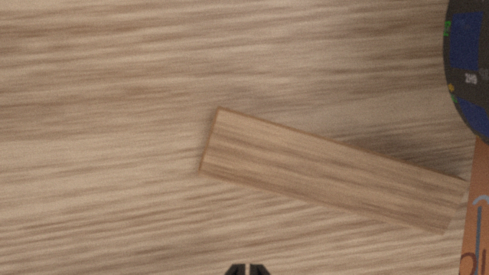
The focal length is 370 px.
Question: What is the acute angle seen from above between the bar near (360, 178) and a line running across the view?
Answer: 19°.

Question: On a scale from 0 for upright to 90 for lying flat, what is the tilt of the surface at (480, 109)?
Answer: 7°.

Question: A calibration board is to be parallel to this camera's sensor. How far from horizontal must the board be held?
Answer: 20°.

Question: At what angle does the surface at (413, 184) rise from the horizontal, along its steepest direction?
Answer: 0°.

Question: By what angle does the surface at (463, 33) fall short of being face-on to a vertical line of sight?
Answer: 83°.

